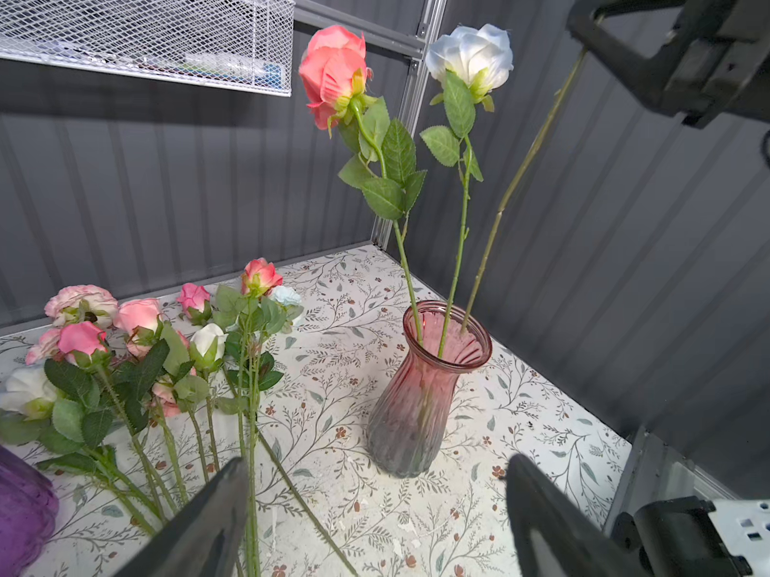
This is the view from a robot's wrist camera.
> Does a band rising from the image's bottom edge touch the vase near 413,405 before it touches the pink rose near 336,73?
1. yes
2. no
1
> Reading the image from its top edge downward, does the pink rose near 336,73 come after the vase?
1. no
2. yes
1
